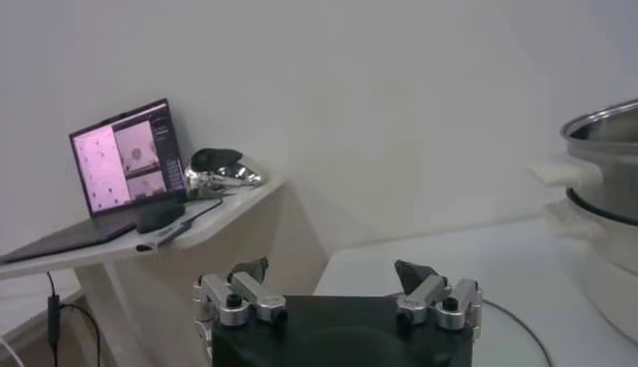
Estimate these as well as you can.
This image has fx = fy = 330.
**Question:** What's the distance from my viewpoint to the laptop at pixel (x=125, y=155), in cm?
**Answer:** Approximately 86.8 centimeters.

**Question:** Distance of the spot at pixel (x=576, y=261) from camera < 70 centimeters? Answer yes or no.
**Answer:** Yes.

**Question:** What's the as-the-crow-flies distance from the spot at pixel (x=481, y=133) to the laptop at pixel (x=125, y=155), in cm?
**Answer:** Approximately 87.2 centimeters.

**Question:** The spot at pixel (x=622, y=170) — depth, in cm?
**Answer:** Approximately 27.6 centimeters.

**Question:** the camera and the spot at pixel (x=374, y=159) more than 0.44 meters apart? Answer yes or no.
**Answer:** Yes.

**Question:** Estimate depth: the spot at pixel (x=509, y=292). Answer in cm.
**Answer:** Approximately 47.4 centimeters.

